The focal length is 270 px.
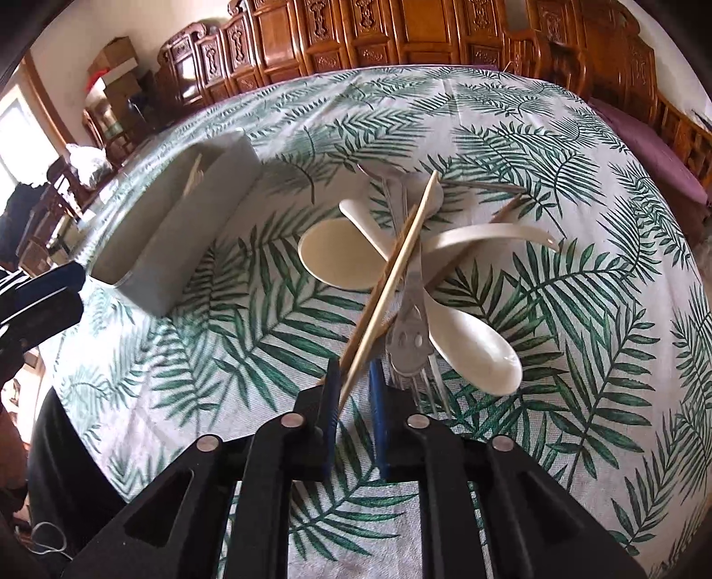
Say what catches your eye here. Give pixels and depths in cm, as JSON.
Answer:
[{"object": "metal fork", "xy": [412, 339], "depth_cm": 12.5}, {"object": "pale chopstick", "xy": [401, 263], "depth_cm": 14.4}]

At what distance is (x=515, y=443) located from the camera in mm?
65

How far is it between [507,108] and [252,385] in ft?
1.44

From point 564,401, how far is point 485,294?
79mm

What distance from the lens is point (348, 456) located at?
12.0 cm

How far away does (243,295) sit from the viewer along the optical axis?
0.19 metres

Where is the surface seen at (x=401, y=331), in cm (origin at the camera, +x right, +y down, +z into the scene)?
(2.2, 1.4, 12.7)

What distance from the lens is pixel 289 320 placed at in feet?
0.55

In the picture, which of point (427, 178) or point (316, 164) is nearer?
point (427, 178)

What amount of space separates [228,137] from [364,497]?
0.35 metres

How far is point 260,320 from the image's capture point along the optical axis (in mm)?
171

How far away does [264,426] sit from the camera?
0.07 metres

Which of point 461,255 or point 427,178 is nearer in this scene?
point 461,255

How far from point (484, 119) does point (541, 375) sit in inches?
12.13

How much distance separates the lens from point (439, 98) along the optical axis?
1.007 ft

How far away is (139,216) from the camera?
0.23 meters

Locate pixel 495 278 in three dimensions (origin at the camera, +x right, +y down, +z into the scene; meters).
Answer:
(0.087, -0.014, 0.153)

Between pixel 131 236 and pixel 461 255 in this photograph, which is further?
pixel 131 236
